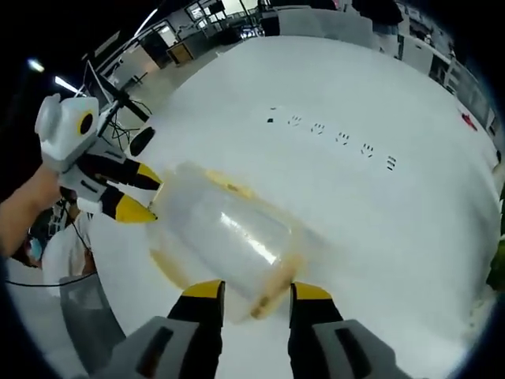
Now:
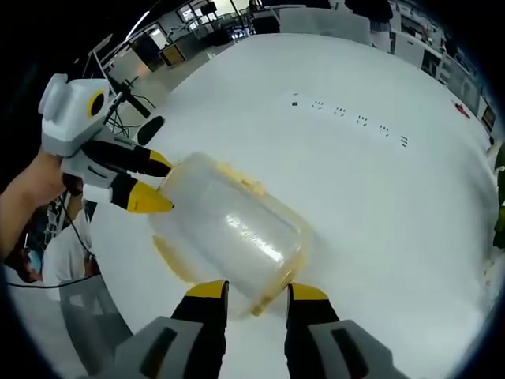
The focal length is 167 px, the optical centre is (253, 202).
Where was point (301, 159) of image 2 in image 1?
[264, 184]
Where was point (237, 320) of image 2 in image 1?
hidden
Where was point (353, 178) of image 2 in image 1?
[316, 209]
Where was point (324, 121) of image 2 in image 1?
[298, 140]
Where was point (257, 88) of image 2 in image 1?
[239, 101]
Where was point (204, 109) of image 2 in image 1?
[189, 123]
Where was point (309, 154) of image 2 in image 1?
[273, 179]
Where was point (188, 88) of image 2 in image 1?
[180, 96]
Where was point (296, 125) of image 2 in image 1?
[267, 145]
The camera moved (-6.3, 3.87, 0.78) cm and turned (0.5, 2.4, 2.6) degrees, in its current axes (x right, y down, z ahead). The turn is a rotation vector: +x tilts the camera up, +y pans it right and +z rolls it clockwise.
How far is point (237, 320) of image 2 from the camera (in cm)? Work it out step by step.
In image 1: hidden, so can't triangulate
Depth by eye: about 17.5 cm
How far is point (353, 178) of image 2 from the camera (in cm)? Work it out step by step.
In image 1: (316, 209)
Lens distortion: too large to triangulate
Depth by eye: about 19.2 cm
